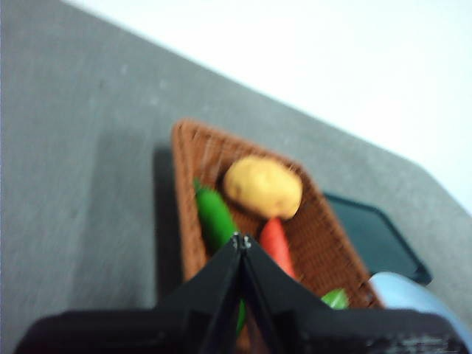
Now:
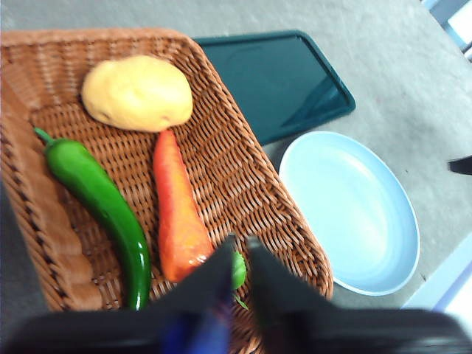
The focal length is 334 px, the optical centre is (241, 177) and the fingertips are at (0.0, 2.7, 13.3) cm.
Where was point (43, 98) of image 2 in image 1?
[195, 172]
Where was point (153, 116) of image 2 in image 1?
[272, 198]
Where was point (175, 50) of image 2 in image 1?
[292, 169]
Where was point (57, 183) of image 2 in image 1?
[197, 217]
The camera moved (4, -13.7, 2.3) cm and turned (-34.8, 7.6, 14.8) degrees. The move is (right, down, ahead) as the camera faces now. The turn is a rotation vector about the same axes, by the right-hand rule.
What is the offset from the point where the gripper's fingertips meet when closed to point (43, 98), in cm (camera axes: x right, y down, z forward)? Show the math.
Match in image 1: (195, 172)
Lens distortion: small
Corrected for the turn = (195, 172) rotated by (34.8, -7.6, -14.8) degrees = (102, -40)
Shift in y = -40 - 98 = -138 px
Pixels from centre = -40 - 177 = -217 px
Depth = (focal length * move down - pixels from centre * move ahead) / shift = (334 * (-13.7) - (-217) * 2.3) / (-138) = (-4575.8 - (-499.1)) / (-138) = -4076.7 / (-138) = 29.5 cm
Right of the camera ≈ -17.3 cm
Down from the camera ≈ -6.9 cm
From the fingertips = (right, down, depth) - fingertips = (-17.3, -6.9, 29.5) - (0.0, 2.7, 13.3) = (-17.3, -9.6, 16.2) cm
Between the fingers? no
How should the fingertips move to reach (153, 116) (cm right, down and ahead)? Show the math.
Match in image 1: (272, 198)
Lens distortion: small
Corrected for the turn = (272, 198) rotated by (34.8, -7.6, -14.8) degrees = (203, -27)
Shift in y = -27 - 116 = -143 px
Pixels from centre = -27 - 177 = -204 px
Depth = (focal length * move down - pixels from centre * move ahead) / shift = (334 * (-13.7) - (-204) * 2.3) / (-143) = (-4575.8 - (-469.2)) / (-143) = -4106.6 / (-143) = 28.7 cm
Right of the camera = (x - centre x) * depth / focal length = (153 - 241) * 28.7 / 334 = -7.6 cm
Down from the camera = (y - centre y) * depth / focal length = (116 - 177) * 28.7 / 334 = -5.2 cm
From the fingertips = (right, down, depth) - fingertips = (-7.6, -5.2, 28.7) - (0.0, 2.7, 13.3) = (-7.6, -7.9, 15.4) cm
Between the fingers? no
